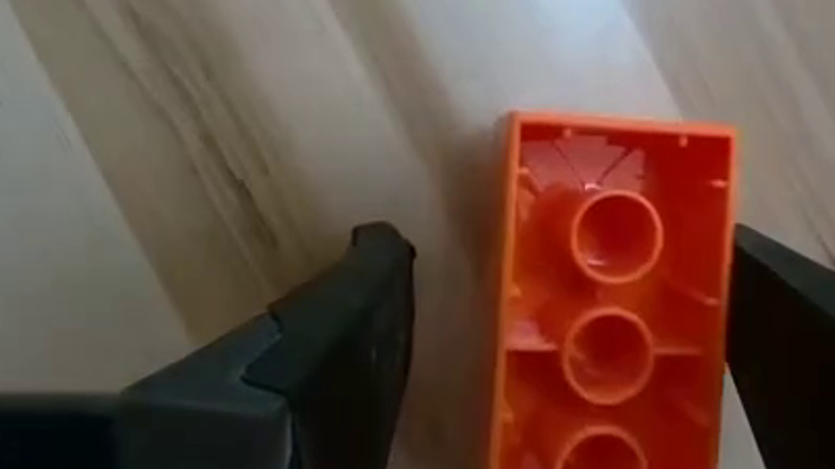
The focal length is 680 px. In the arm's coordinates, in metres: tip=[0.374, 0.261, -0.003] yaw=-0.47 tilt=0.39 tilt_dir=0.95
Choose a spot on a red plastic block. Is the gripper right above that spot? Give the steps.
Red plastic block: at (617, 182)
Going straight down, the gripper lands at: (558, 255)
Offset right in the picture ≈ 0.006 m
Offset up in the picture ≈ 0.013 m
Picture right, in the arm's axes = (cos(yaw), sin(yaw)) = (cos(-0.47), sin(-0.47)) = (0.892, -0.453)
Picture up, in the arm's axes = (-sin(yaw), cos(yaw)) = (0.453, 0.892)
Move = offset right · picture right + offset up · picture up = 0.006 · (0.892, -0.453) + 0.013 · (0.453, 0.892) = (0.011, 0.009) m
New position = tip + move = (0.374, 0.261) + (0.011, 0.009) = (0.385, 0.270) m
Length of the move = √(0.011² + 0.009²) = 0.014 m
Lined up (within 0.02 m)? 0.014 < 0.02, so yes
